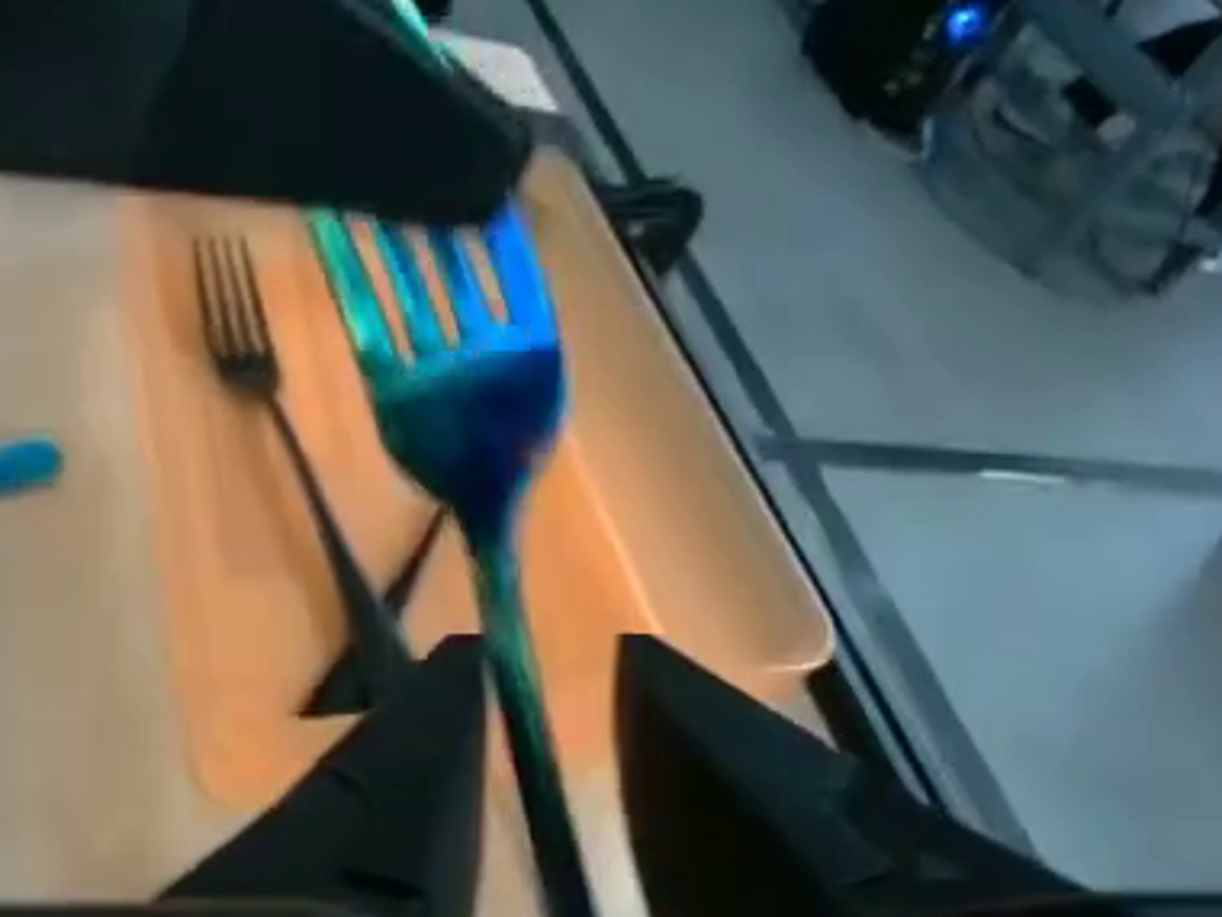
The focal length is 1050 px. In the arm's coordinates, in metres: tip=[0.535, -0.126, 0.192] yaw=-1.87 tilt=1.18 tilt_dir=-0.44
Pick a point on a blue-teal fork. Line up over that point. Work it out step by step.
Blue-teal fork: pixel (455, 374)
Going straight down, the gripper lands: below the picture
Error right in the picture ≈ -0.016 m
Error up in the picture ≈ 0.039 m
Picture right, in the arm's axes = (cos(yaw), sin(yaw)) = (cos(-1.87), sin(-1.87)) = (-0.295, -0.956)
Picture up, in the arm's axes = (-sin(yaw), cos(yaw)) = (0.956, -0.295)
Move = error right × picture right + error up × picture up = -0.016 × (-0.295, -0.956) + 0.039 × (0.956, -0.295) = (0.042, 0.004) m
Target = tip + move = (0.535, -0.126) + (0.042, 0.004) = (0.577, -0.122) m
Distance to move = √(0.042² + 0.004²) = 0.042 m
Lined up to begin with (within 0.02 m)? 0.042 ≥ 0.02, so no
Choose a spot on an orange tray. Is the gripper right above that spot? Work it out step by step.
Orange tray: pixel (689, 535)
Going straight down, the gripper lands: below the picture
Error right in the picture ≈ 0.123 m
Error up in the picture ≈ 0.202 m
Picture right, in the arm's axes = (cos(yaw), sin(yaw)) = (cos(-1.87), sin(-1.87)) = (-0.295, -0.956)
Picture up, in the arm's axes = (-sin(yaw), cos(yaw)) = (0.956, -0.295)
Move = error right × picture right + error up × picture up = 0.123 × (-0.295, -0.956) + 0.202 × (0.956, -0.295) = (0.157, -0.177) m
Target = tip + move = (0.535, -0.126) + (0.157, -0.177) = (0.692, -0.303) m
Distance to move = √(0.157² + (-0.177)²) = 0.237 m
Lined up (within 0.02 m)? 0.237 ≥ 0.02, so no
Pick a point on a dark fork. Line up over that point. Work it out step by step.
Dark fork: pixel (246, 365)
Going straight down, the gripper lands: below the picture
Error right in the picture ≈ -0.043 m
Error up in the picture ≈ 0.249 m
Picture right, in the arm's axes = (cos(yaw), sin(yaw)) = (cos(-1.87), sin(-1.87)) = (-0.295, -0.956)
Picture up, in the arm's axes = (-sin(yaw), cos(yaw)) = (0.956, -0.295)
Move = error right × picture right + error up × picture up = -0.043 × (-0.295, -0.956) + 0.249 × (0.956, -0.295) = (0.251, -0.032) m
Target = tip + move = (0.535, -0.126) + (0.251, -0.032) = (0.786, -0.158) m
Distance to move = √(0.251² + (-0.032)²) = 0.253 m
Lined up to begin with (within 0.02 m)? 0.253 ≥ 0.02, so no
